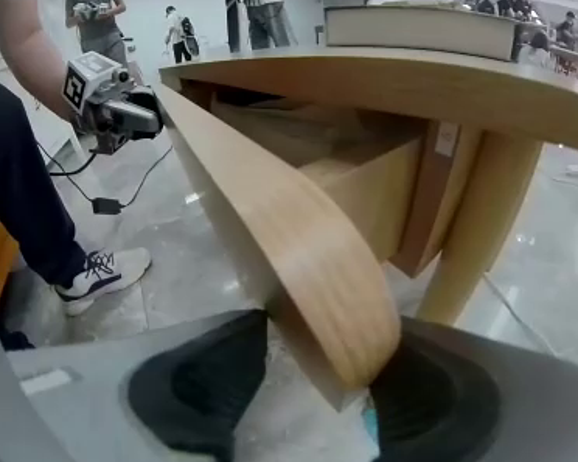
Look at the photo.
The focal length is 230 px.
Operator: Work out whether the point at x=300, y=255 or the point at x=459, y=308 is the more distant one.
Robot: The point at x=459, y=308.
Operator: What's the range from the camera to the point at x=283, y=366? A rough figure will do.
Robot: Approximately 0.40 m.
Operator: Which of the point at x=407, y=190 or the point at x=344, y=81 is the shorter distance from the camera?
Robot: The point at x=344, y=81.
Operator: Checking: how far is the point at x=445, y=35 from my camera right now? A rough figure will do.
Robot: Approximately 0.12 m.
